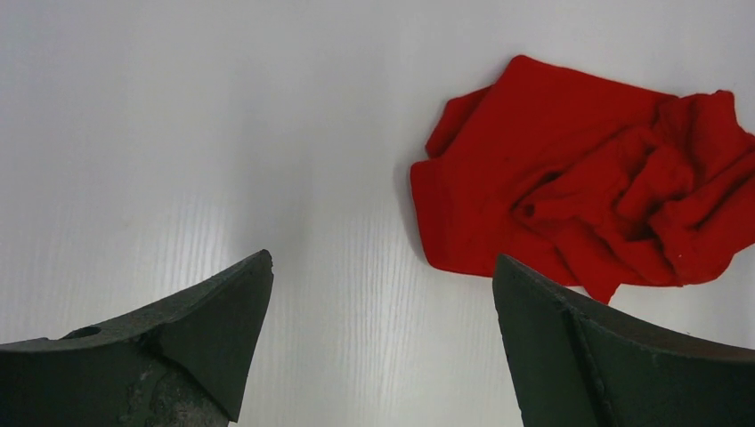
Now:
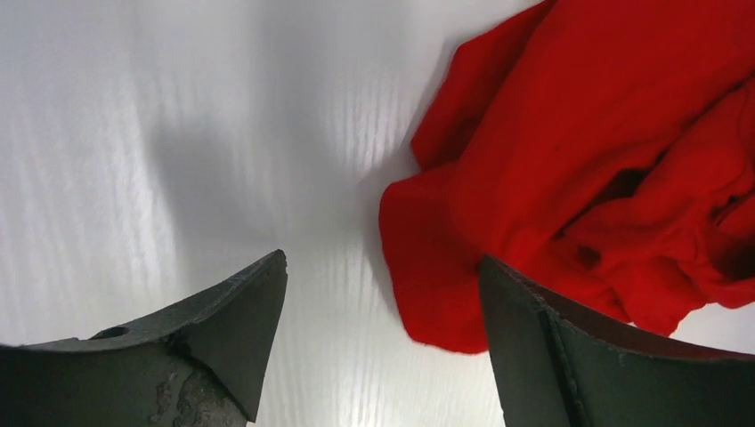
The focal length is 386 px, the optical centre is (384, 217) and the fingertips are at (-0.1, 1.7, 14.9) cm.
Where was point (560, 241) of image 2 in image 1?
[515, 209]
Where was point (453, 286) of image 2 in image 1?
[454, 227]
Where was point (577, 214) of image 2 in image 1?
[524, 198]
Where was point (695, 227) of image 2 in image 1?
[601, 210]
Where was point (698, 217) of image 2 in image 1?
[602, 205]
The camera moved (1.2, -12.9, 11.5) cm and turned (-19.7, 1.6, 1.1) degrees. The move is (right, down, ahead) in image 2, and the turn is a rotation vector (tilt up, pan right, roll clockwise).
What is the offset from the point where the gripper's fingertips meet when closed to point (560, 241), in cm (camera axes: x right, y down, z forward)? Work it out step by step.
Match in image 1: (515, 209)
Lens distortion: small
Corrected for the turn = (515, 209) rotated by (19.7, -1.6, -1.1) degrees = (510, 68)
Disparity in y = 68 - 241 = -173 px
Pixels from centre = 68 - 217 = -149 px
Depth = (focal length * move down - pixels from centre * move ahead) / disparity = (386 * (-12.9) - (-149) * 11.5) / (-173) = (-4979.4 - (-1713.5)) / (-173) = -3265.9 / (-173) = 18.9 cm
Right of the camera = (x - centre x) * depth / focal length = (560 - 384) * 18.9 / 386 = 8.6 cm
Down from the camera = (y - centre y) * depth / focal length = (241 - 217) * 18.9 / 386 = 1.2 cm
From the fingertips = (right, down, depth) - fingertips = (8.6, 1.2, 18.9) - (-0.1, 1.7, 14.9) = (8.7, -0.5, 4.0) cm
Between the fingers? no
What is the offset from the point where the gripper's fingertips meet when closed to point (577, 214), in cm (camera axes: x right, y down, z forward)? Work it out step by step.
Match in image 1: (524, 198)
Lens distortion: small
Corrected for the turn = (524, 198) rotated by (19.7, -1.6, -1.1) degrees = (521, 55)
Disparity in y = 55 - 214 = -159 px
Pixels from centre = 55 - 217 = -162 px
Depth = (focal length * move down - pixels from centre * move ahead) / disparity = (386 * (-12.9) - (-162) * 11.5) / (-159) = (-4979.4 - (-1863)) / (-159) = -3116.4 / (-159) = 19.6 cm
Right of the camera = (x - centre x) * depth / focal length = (577 - 384) * 19.6 / 386 = 9.8 cm
Down from the camera = (y - centre y) * depth / focal length = (214 - 217) * 19.6 / 386 = -0.2 cm
From the fingertips = (right, down, depth) - fingertips = (9.8, -0.2, 19.6) - (-0.1, 1.7, 14.9) = (9.9, -1.9, 4.7) cm
Between the fingers? no
